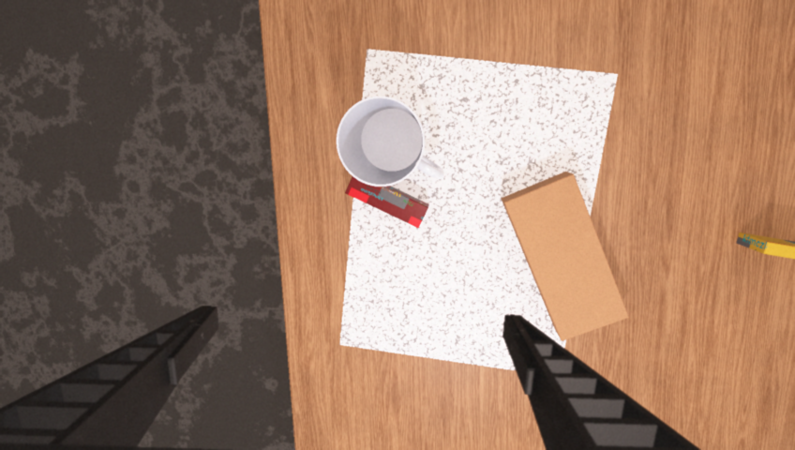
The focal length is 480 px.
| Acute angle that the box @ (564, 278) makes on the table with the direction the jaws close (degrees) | 65 |
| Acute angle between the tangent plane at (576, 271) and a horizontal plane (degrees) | 0 |
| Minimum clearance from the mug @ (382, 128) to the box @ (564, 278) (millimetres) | 72 |
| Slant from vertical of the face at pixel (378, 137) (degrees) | 90 |
